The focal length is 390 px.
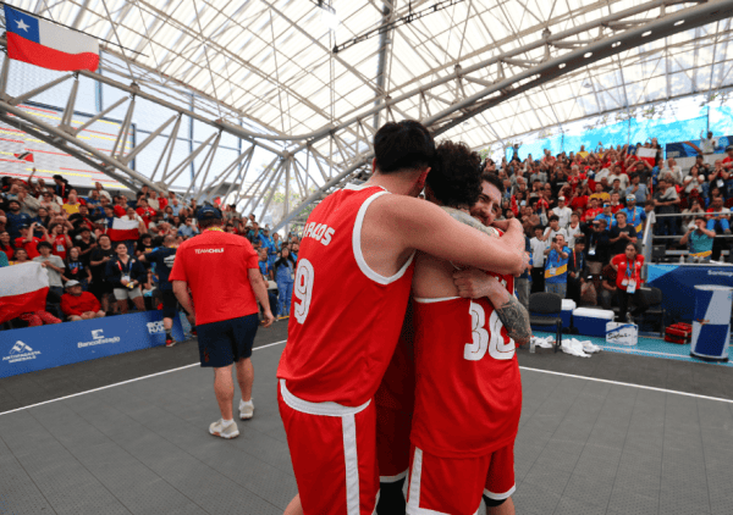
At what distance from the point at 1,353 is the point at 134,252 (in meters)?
3.99

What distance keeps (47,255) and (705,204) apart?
13729 millimetres

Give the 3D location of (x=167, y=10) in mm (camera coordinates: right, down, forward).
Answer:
(-6993, -8714, 13812)

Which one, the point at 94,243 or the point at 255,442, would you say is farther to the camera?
the point at 94,243

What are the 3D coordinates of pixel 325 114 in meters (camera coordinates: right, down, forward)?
(-1.94, -6.81, 18.61)

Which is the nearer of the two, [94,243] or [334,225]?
[334,225]

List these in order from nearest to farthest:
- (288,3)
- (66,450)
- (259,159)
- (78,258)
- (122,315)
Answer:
1. (66,450)
2. (122,315)
3. (78,258)
4. (288,3)
5. (259,159)

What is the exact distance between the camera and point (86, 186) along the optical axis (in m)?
19.7

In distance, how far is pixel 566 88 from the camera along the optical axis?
24.4 meters

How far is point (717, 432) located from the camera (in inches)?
130

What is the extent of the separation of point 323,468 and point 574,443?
269 cm

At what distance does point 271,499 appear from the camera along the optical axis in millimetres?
2471

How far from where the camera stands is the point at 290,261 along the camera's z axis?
8.83 meters

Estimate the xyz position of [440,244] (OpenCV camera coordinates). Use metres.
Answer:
(0.22, -0.04, 1.18)

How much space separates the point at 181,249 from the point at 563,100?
28276 mm

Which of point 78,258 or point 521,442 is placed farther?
point 78,258

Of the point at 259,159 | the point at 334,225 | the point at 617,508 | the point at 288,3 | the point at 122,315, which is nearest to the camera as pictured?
the point at 334,225

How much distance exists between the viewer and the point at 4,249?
6.71m

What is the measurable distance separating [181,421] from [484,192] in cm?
345

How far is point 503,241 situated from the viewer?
142 centimetres

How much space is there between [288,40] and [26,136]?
1298 cm

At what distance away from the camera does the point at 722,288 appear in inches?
215

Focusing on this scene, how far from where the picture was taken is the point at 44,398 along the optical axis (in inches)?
171
